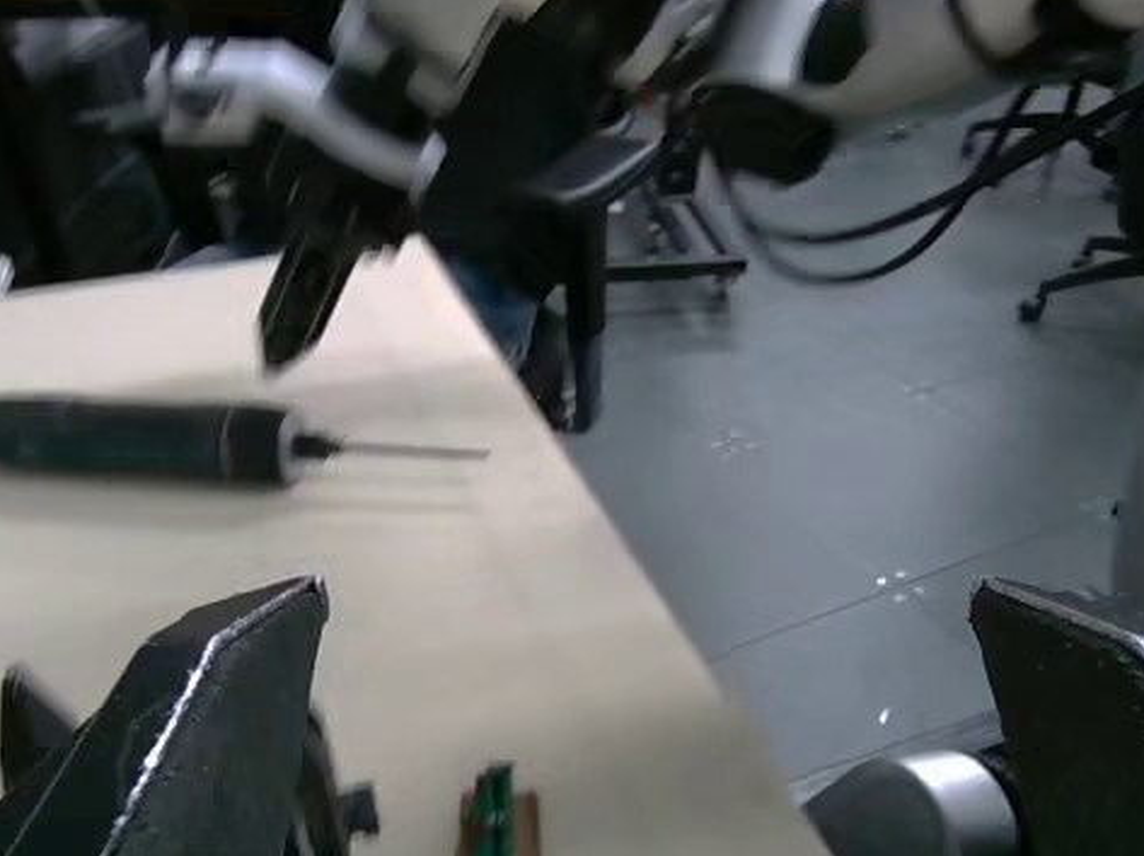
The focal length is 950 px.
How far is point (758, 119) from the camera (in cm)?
38.1
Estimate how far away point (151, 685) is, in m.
0.071
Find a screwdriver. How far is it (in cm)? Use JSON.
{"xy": [35, 434], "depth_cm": 46.8}
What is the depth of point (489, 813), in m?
0.306
